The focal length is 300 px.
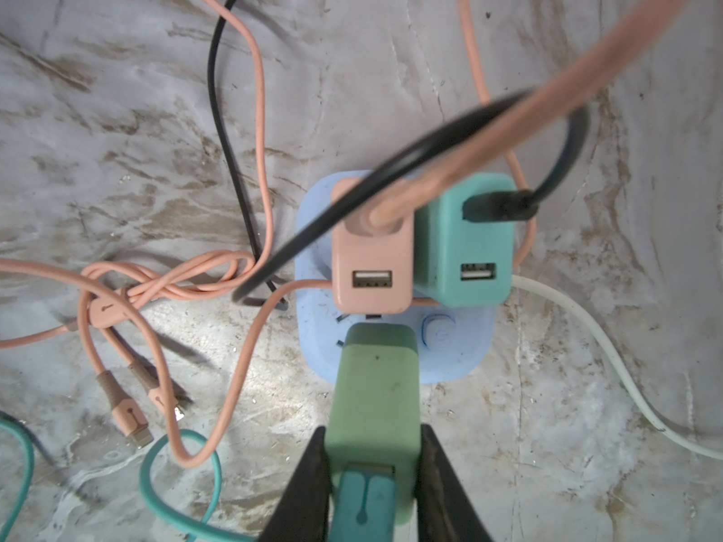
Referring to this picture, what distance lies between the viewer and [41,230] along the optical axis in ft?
0.529

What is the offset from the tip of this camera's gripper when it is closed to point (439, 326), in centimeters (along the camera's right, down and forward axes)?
(3.3, -2.5, 4.9)

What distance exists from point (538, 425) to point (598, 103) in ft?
0.600

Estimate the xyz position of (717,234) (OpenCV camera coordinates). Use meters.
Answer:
(0.220, -0.021, 0.178)

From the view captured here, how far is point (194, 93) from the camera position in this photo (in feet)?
0.505

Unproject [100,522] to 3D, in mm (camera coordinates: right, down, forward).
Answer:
(-154, 139, 187)

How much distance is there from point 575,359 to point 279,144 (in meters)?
0.212

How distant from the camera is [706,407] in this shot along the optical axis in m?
0.196

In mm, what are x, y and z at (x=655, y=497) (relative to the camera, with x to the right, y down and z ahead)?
(207, 148, 205)

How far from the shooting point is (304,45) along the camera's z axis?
15.3 cm

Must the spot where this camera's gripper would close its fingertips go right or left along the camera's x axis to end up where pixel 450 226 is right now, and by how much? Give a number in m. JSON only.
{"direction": "right", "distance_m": 0.023}

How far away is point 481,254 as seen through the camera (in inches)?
3.71

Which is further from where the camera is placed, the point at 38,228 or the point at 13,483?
the point at 13,483

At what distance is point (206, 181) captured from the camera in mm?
161

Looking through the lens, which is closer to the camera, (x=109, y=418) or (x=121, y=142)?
(x=121, y=142)

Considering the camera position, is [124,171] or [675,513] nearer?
[124,171]

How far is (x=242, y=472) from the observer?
187mm

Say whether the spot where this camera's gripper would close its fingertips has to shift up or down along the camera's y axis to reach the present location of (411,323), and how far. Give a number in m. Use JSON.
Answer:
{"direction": "up", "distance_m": 0.027}

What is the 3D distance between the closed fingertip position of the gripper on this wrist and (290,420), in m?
0.104

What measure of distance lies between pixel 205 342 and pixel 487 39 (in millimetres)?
215

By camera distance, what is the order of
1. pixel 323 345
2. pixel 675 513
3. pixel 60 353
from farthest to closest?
pixel 675 513 → pixel 60 353 → pixel 323 345

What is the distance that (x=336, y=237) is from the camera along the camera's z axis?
0.092 metres

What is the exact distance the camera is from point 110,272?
166 mm

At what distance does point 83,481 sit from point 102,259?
0.403 ft

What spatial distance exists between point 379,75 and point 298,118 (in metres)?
0.047

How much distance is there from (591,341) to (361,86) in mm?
196

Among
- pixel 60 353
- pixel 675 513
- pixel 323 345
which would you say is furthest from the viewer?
pixel 675 513
